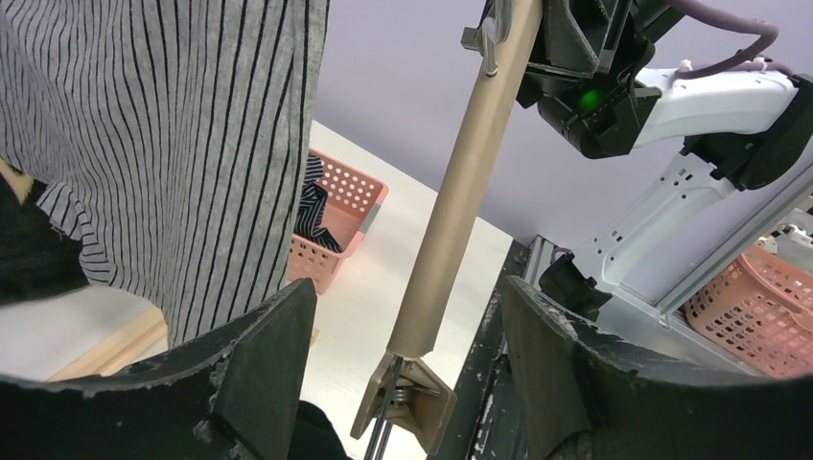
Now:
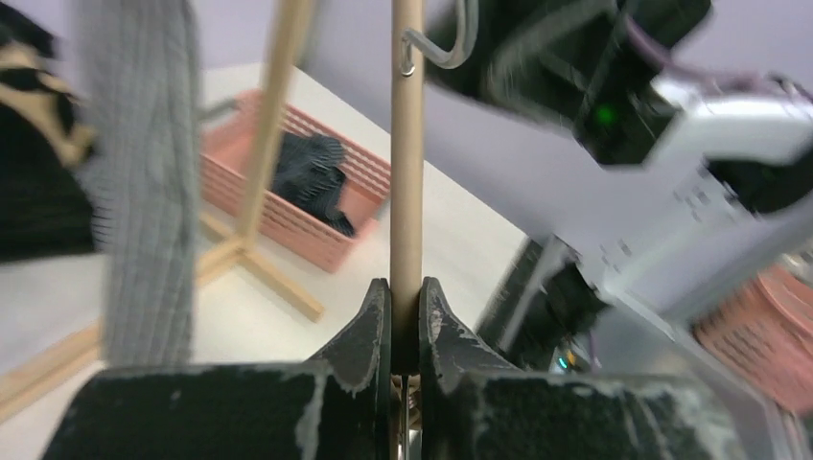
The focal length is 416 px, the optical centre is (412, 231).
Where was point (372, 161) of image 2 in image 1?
[350, 175]
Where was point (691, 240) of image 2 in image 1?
[682, 220]
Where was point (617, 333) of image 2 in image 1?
[615, 324]
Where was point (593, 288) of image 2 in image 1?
[591, 280]
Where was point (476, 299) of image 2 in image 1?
[473, 306]
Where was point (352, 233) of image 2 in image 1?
[338, 248]
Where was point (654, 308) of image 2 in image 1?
[646, 298]
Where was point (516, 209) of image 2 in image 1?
[497, 213]
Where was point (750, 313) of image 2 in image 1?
[736, 292]
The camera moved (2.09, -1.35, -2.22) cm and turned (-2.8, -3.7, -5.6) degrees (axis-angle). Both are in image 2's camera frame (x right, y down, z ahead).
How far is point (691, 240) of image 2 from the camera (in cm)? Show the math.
Match in image 1: (682, 220)
Lens distortion: small
Corrected for the turn = (682, 220) rotated by (2.8, 3.7, 5.6) degrees = (723, 228)
Parallax in x = 723 - 691 = 32 px
Pixels from centre = 723 - 412 = 311 px
Depth = (focal length · move right - pixels from centre · move ahead) / parallax = (416 · 2.09 - 311 · (-2.22)) / 32 = (869.44 - (-690.42)) / 32 = 1559.86 / 32 = 48.7 cm
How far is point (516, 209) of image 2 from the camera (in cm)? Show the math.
Match in image 1: (497, 213)
Lens distortion: small
Corrected for the turn = (497, 213) rotated by (2.8, 3.7, 5.6) degrees = (528, 202)
Parallax in x = 528 - 516 = 12 px
Pixels from centre = 528 - 412 = 116 px
Depth = (focal length · move right - pixels from centre · move ahead) / parallax = (416 · 2.09 - 116 · (-2.22)) / 12 = (869.44 - (-257.52)) / 12 = 1126.96 / 12 = 93.9 cm
